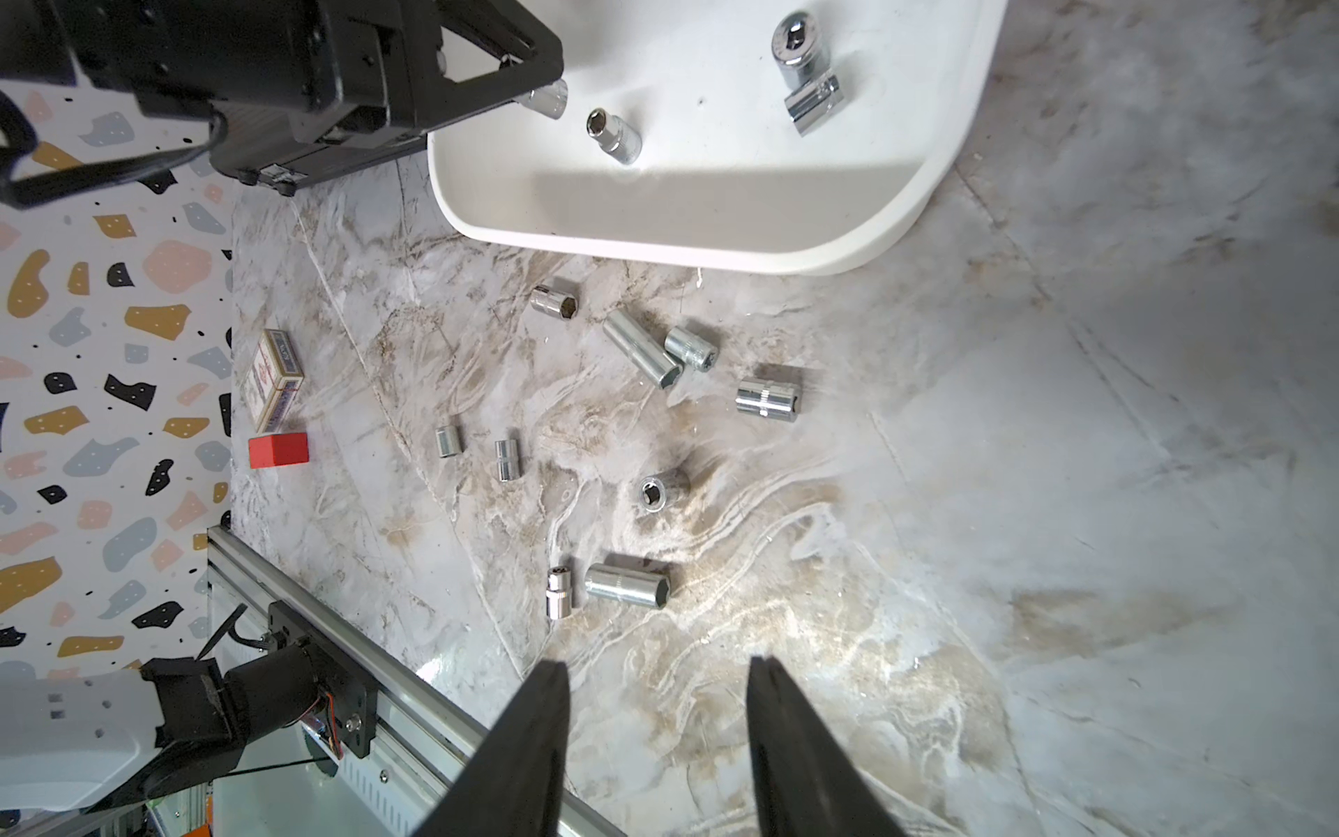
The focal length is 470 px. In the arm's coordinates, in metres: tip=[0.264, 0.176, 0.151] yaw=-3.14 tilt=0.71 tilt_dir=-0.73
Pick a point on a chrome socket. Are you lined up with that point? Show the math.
Chrome socket: pixel (769, 399)
Where the gripper would land if lowered straight down: (828, 535)
Offset right in the picture: about -0.022 m
Offset up in the picture: about 0.057 m
Picture right, in the arm's axes = (cos(yaw), sin(yaw)) = (cos(-3.14), sin(-3.14)) = (-1.000, -0.002)
Picture up, in the arm's axes = (-sin(yaw), cos(yaw)) = (0.002, -1.000)
Move = offset right * picture right + offset up * picture up = -0.022 * (-1.000, -0.002) + 0.057 * (0.002, -1.000) = (0.022, -0.057) m
Target = tip + move = (0.264, 0.176) + (0.022, -0.057) = (0.286, 0.119) m
Distance to move = sqrt(0.022^2 + (-0.057)^2) = 0.061 m
Lined up (within 0.02 m)? 0.061 >= 0.02, so no
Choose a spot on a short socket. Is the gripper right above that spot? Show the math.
Short socket: pixel (685, 344)
Where the gripper would land if lowered straight down: (828, 535)
Offset right in the picture: about -0.066 m
Offset up in the picture: about 0.082 m
Picture right, in the arm's axes = (cos(yaw), sin(yaw)) = (cos(-3.14), sin(-3.14)) = (-1.000, -0.002)
Picture up, in the arm's axes = (-sin(yaw), cos(yaw)) = (0.002, -1.000)
Move = offset right * picture right + offset up * picture up = -0.066 * (-1.000, -0.002) + 0.082 * (0.002, -1.000) = (0.066, -0.082) m
Target = tip + move = (0.264, 0.176) + (0.066, -0.082) = (0.330, 0.094) m
Distance to move = sqrt(0.066^2 + (-0.082)^2) = 0.105 m
Lined up (within 0.02 m)? 0.105 >= 0.02, so no
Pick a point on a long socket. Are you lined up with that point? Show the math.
Long socket: pixel (625, 329)
Where the gripper would land if lowered straight down: (828, 535)
Offset right in the picture: about -0.101 m
Offset up in the picture: about 0.091 m
Picture right, in the arm's axes = (cos(yaw), sin(yaw)) = (cos(-3.14), sin(-3.14)) = (-1.000, -0.002)
Picture up, in the arm's axes = (-sin(yaw), cos(yaw)) = (0.002, -1.000)
Move = offset right * picture right + offset up * picture up = -0.101 * (-1.000, -0.002) + 0.091 * (0.002, -1.000) = (0.101, -0.091) m
Target = tip + move = (0.264, 0.176) + (0.101, -0.091) = (0.365, 0.085) m
Distance to move = sqrt(0.101^2 + (-0.091)^2) = 0.136 m
Lined up (within 0.02 m)? 0.136 >= 0.02, so no
